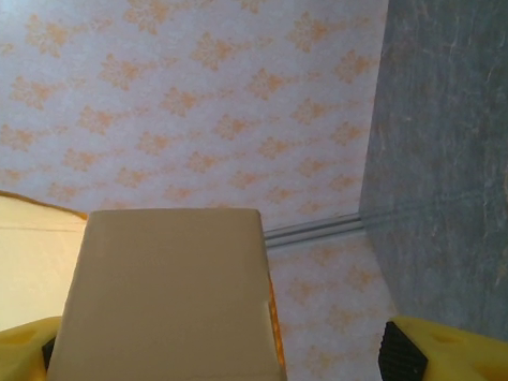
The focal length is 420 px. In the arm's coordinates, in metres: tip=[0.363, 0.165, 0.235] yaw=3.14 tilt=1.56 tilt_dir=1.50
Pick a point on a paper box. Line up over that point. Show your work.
Paper box: at (168, 320)
Going straight down, the gripper lands: right of the picture
Offset right in the picture ≈ -0.015 m
Offset up in the picture ≈ 0.010 m
Picture right, in the arm's axes = (cos(yaw), sin(yaw)) = (cos(3.14), sin(3.14)) = (-1.000, 0.002)
Picture up, in the arm's axes = (-sin(yaw), cos(yaw)) = (-0.002, -1.000)
Move = offset right × picture right + offset up × picture up = -0.015 × (-1.000, 0.002) + 0.010 × (-0.002, -1.000) = (0.015, -0.010) m
New position = tip + move = (0.363, 0.165) + (0.015, -0.010) = (0.378, 0.155) m
Length of the move = √(0.015² + (-0.010)²) = 0.018 m
Lined up before the move (within 0.02 m)? 0.018 < 0.02, so yes
